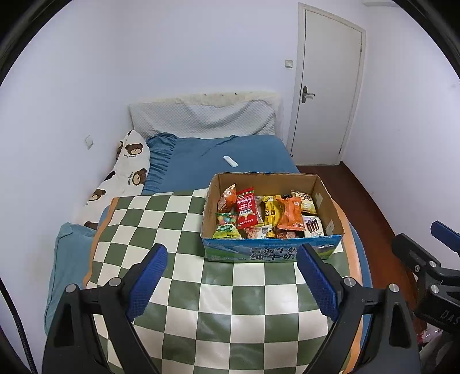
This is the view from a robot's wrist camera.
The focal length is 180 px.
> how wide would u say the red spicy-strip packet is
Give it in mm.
About 54 millimetres.
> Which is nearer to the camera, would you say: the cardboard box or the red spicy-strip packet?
The cardboard box.
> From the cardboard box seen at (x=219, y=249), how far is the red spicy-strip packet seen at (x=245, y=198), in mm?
About 197 millimetres.
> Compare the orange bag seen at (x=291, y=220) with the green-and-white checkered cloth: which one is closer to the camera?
The green-and-white checkered cloth.
